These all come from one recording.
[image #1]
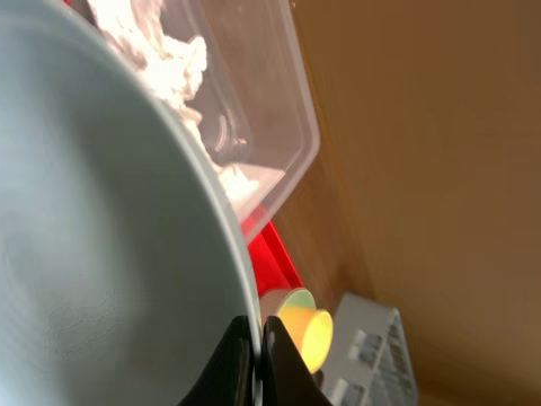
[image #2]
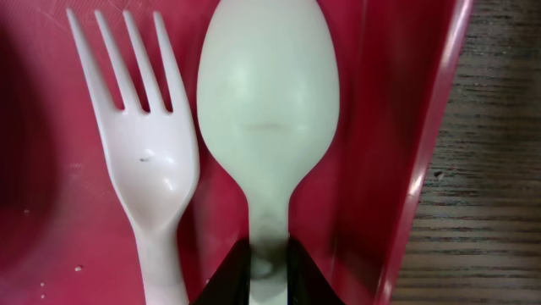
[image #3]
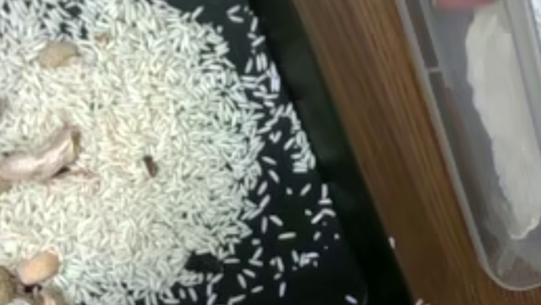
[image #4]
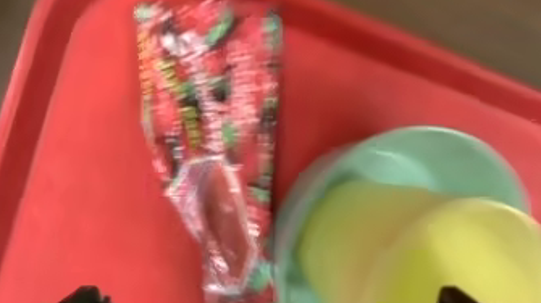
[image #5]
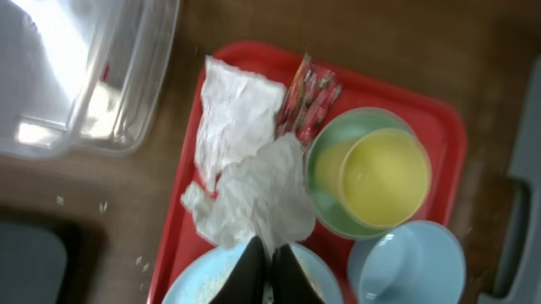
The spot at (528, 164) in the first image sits 48.3 cm from the camera.
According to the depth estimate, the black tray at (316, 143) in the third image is 30.2 cm from the camera.
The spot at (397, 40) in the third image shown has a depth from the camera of 30.3 cm.
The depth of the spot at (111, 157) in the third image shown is 28.8 cm.
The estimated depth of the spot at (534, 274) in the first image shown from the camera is 60.9 cm.
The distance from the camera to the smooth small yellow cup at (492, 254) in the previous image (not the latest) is 18.2 cm.
